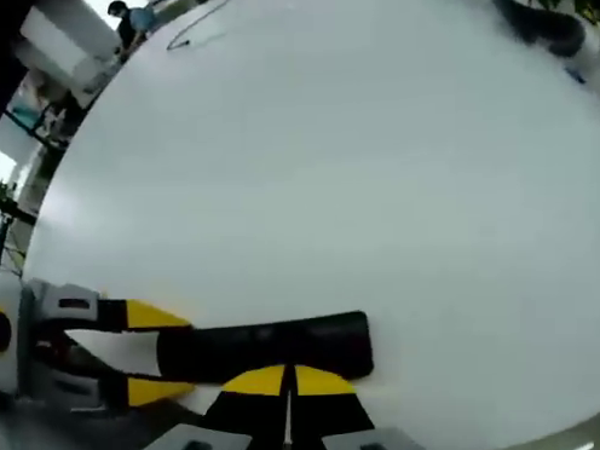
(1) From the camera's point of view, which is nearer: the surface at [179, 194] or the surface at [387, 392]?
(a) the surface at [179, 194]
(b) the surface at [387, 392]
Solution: (b) the surface at [387, 392]
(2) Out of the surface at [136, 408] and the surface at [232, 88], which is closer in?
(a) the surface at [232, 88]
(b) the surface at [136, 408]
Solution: (b) the surface at [136, 408]
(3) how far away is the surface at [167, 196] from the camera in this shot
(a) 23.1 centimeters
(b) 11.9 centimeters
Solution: (a) 23.1 centimeters
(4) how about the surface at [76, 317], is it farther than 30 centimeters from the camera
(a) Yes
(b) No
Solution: (b) No
